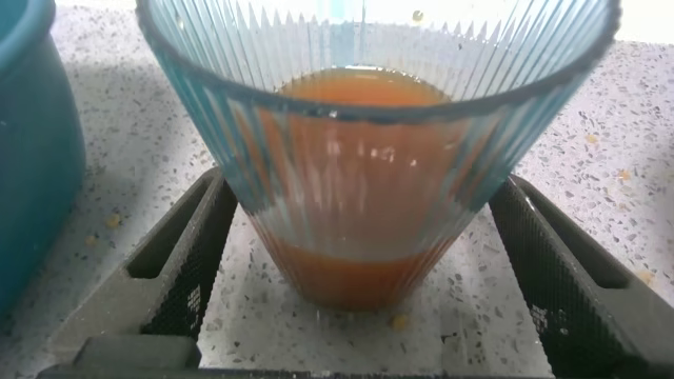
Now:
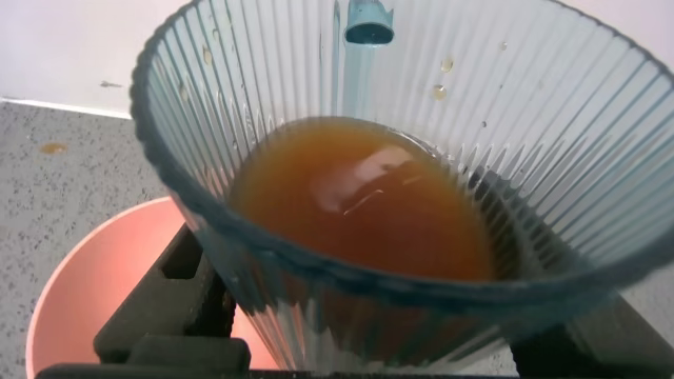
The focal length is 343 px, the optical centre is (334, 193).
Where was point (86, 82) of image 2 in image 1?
out of view
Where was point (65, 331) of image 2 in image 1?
out of view
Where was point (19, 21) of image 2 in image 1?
out of view
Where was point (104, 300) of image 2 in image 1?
out of view
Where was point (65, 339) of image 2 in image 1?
out of view
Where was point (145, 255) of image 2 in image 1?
out of view
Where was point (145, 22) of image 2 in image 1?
out of view
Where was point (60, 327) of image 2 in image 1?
out of view
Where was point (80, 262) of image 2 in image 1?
out of view
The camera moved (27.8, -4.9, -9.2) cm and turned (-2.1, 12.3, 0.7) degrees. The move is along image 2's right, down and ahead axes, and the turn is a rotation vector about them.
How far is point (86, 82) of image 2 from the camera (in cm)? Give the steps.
Match in image 1: out of view, so can't triangulate
Depth ≈ 31.0 cm
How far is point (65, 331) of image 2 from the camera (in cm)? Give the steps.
Match in image 1: out of view, so can't triangulate
Depth ≈ 19.3 cm
